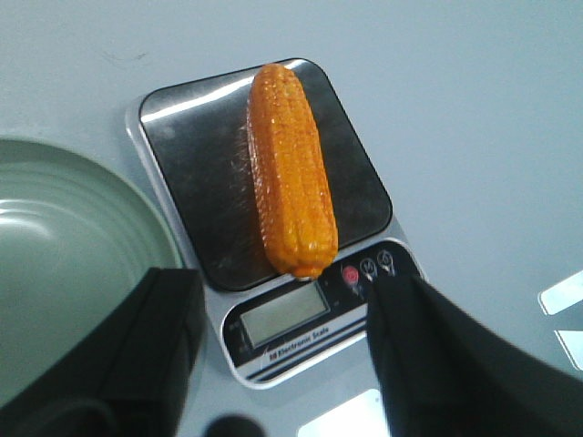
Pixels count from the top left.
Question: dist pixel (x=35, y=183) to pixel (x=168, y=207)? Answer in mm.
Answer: About 82 mm.

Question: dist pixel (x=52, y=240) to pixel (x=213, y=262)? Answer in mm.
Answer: About 99 mm.

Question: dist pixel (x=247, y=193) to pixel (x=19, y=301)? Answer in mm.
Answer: About 143 mm.

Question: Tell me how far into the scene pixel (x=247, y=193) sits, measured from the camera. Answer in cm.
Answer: Close to 28.2 cm.

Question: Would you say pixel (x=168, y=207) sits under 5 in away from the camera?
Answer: no

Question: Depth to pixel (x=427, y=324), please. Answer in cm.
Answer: It's about 9.4 cm away.

